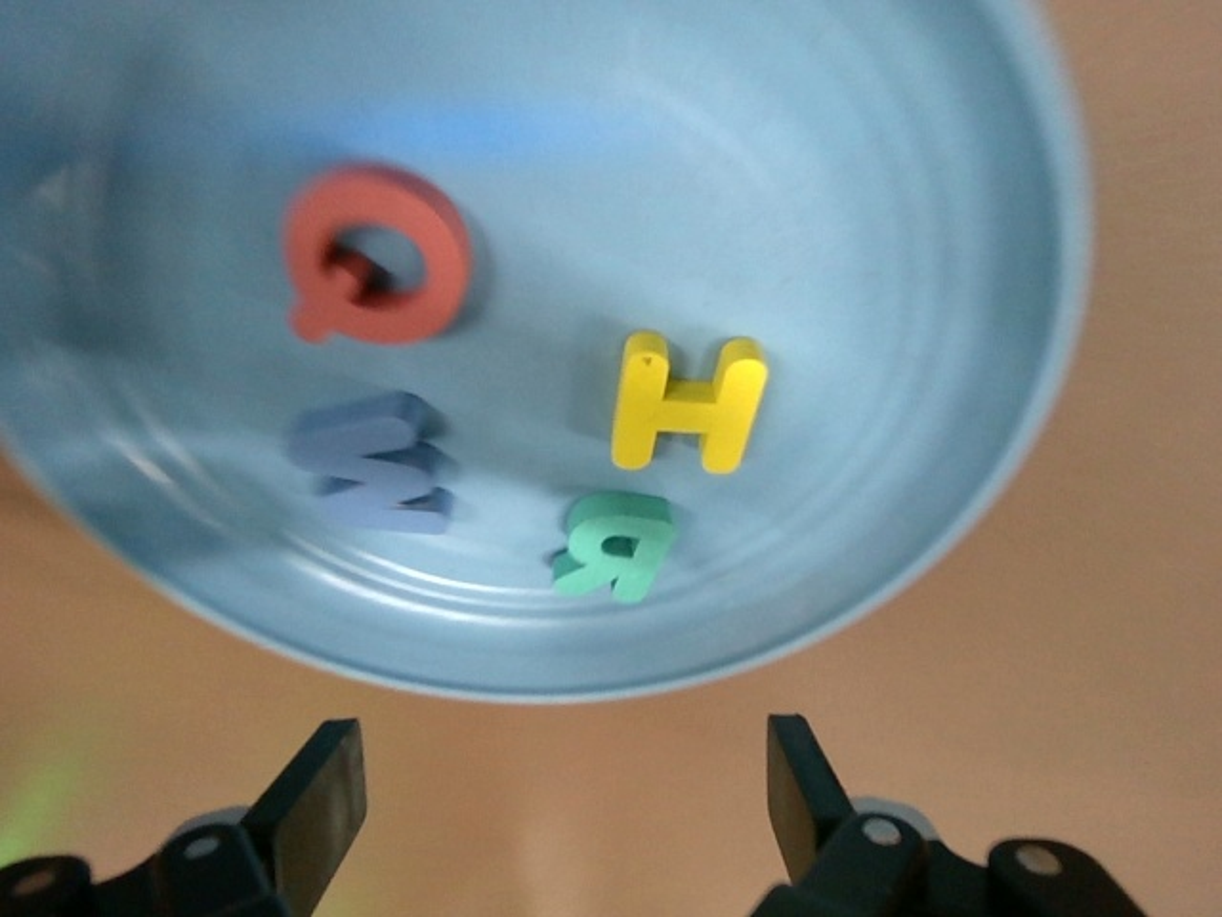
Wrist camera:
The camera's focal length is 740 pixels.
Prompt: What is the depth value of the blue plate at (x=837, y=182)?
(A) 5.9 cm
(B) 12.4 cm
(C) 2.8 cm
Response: (B) 12.4 cm

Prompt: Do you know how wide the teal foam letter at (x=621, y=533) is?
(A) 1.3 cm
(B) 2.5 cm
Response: (B) 2.5 cm

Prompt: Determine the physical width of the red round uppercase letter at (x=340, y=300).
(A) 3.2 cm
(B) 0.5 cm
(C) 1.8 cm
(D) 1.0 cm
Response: (A) 3.2 cm

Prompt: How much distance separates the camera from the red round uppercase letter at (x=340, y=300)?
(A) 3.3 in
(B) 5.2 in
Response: (B) 5.2 in

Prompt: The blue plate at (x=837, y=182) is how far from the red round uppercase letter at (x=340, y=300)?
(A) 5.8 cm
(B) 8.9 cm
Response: (B) 8.9 cm

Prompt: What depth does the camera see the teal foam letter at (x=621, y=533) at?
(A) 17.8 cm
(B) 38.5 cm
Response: (A) 17.8 cm

